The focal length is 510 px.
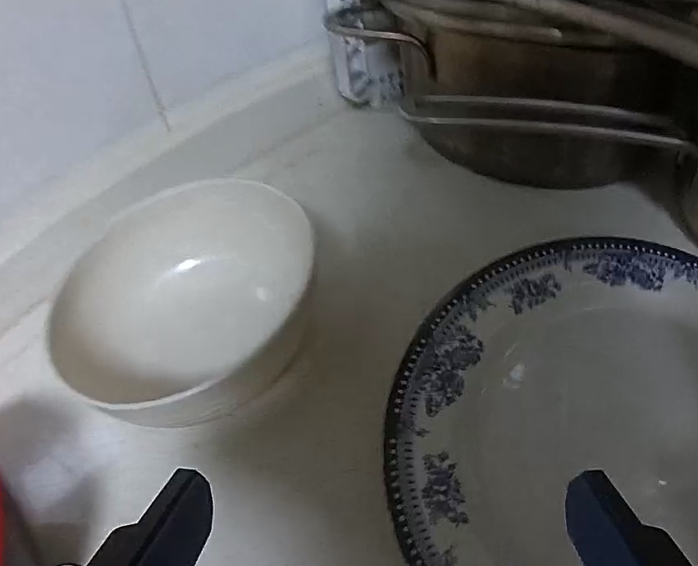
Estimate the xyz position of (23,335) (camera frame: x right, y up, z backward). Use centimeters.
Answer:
(-19.5, -2.5, -25.5)

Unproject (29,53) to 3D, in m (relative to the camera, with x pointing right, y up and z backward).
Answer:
(-0.164, 0.121, -0.201)

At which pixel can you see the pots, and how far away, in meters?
(526, 128), 0.235 meters

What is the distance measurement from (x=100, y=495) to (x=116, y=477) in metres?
0.011

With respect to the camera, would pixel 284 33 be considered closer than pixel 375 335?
No

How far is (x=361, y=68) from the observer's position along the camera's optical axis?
1.087 ft

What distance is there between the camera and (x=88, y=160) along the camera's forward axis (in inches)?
10.10

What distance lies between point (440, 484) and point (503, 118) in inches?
7.08

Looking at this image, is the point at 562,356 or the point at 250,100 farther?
the point at 250,100

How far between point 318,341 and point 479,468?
9.0 centimetres

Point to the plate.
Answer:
[621, 472]

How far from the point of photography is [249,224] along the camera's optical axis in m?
0.232

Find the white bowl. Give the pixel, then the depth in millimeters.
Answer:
[186,304], 246 millimeters

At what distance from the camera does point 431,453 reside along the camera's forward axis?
173 millimetres

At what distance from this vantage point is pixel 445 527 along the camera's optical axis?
151 millimetres

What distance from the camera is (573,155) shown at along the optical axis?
246mm

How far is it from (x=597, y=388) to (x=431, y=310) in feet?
0.265

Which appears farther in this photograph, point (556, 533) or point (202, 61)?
point (202, 61)

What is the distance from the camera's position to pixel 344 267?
250mm

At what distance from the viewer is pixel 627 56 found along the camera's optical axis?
20.1cm
